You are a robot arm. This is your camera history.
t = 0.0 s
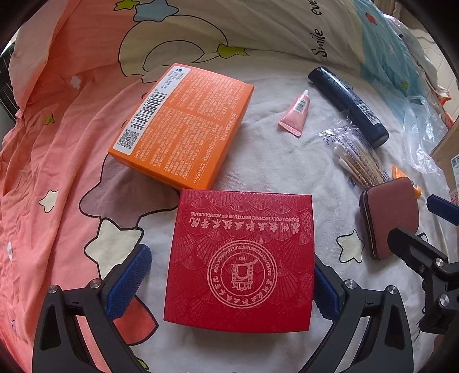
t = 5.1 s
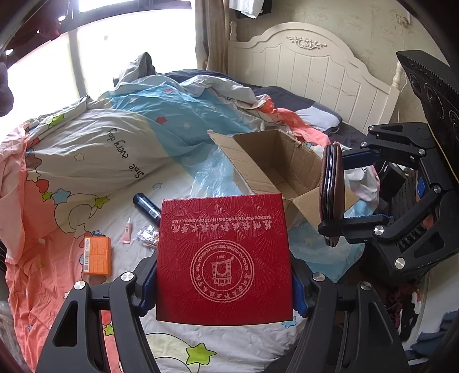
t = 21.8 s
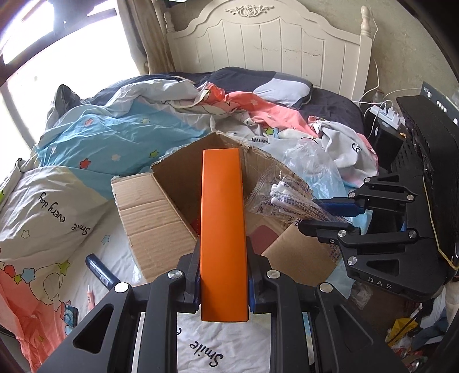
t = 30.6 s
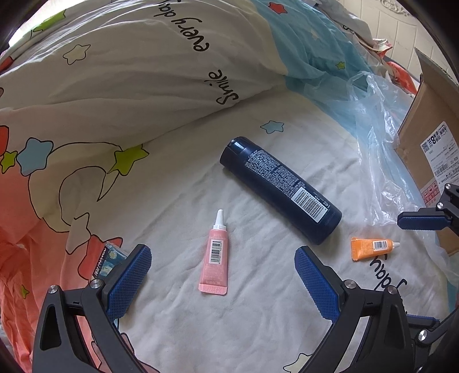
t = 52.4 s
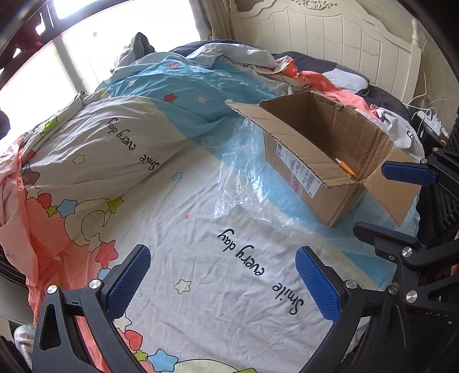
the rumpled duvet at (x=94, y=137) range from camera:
0.350 m
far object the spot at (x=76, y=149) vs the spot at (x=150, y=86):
the spot at (x=150, y=86)
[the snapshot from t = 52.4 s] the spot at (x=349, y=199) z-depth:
0.215 m
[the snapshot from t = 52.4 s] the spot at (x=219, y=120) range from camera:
0.525 m
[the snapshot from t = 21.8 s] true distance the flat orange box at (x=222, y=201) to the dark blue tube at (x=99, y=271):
0.420 m
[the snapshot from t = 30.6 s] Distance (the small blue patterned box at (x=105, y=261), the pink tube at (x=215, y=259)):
0.109 m
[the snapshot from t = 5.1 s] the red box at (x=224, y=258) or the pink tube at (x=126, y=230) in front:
the red box
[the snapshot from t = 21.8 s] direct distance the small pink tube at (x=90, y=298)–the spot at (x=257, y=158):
0.514 m
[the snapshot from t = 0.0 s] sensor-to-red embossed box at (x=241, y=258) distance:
0.073 m
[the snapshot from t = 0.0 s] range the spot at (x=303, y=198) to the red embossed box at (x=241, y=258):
0.042 m
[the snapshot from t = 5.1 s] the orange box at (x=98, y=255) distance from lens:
0.341 m
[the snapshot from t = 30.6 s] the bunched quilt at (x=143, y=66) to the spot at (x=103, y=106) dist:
0.063 m
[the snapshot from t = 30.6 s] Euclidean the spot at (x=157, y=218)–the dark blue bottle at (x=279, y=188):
0.126 m
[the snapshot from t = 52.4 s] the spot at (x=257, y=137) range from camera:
0.423 m
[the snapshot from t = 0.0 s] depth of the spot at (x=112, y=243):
0.110 m
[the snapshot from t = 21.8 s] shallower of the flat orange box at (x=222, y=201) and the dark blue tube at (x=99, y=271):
the flat orange box
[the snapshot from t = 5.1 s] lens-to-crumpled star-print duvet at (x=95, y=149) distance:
0.417 m
